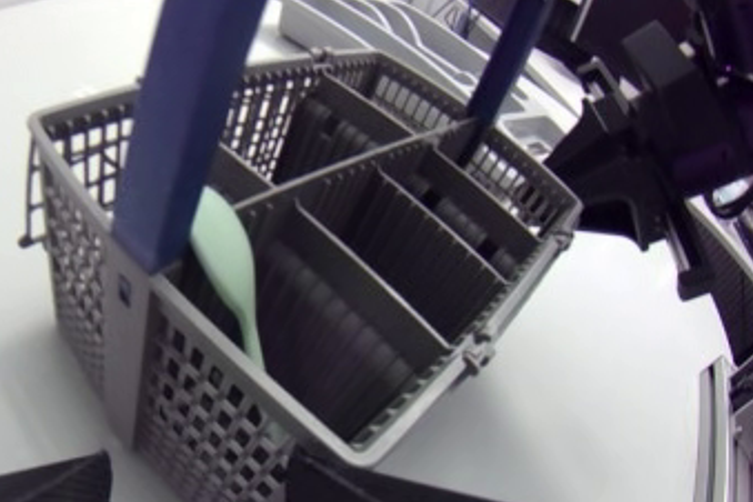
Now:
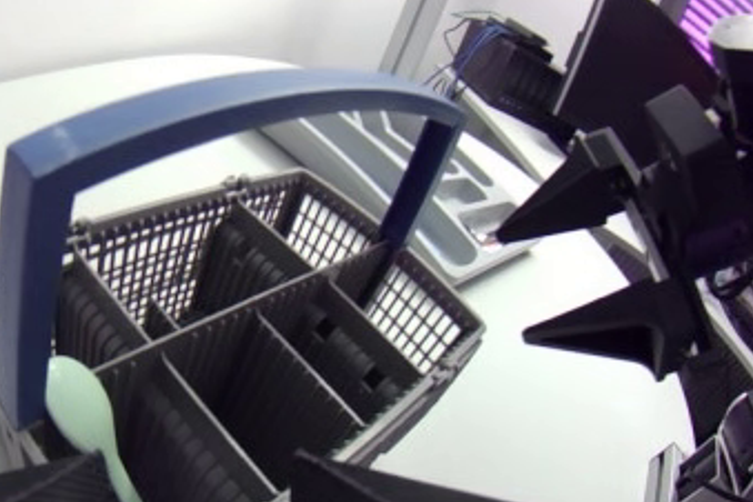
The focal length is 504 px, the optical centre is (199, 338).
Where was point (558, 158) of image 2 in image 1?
[575, 84]
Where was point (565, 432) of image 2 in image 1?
[628, 335]
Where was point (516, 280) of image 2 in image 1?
hidden
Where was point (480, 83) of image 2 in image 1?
[494, 11]
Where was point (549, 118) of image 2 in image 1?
[565, 47]
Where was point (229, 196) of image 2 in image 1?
[316, 68]
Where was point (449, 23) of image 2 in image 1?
out of view
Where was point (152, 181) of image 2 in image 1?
hidden
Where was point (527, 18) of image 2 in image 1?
out of view
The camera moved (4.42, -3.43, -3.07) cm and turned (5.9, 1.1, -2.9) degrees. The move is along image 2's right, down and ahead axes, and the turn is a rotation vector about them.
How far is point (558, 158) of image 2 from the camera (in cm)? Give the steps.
Match in image 1: (575, 84)
Lens distortion: too large to triangulate
Depth ≈ 99.0 cm
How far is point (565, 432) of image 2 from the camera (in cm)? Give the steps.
Match in image 1: (628, 335)
Lens distortion: too large to triangulate
Depth ≈ 36.6 cm
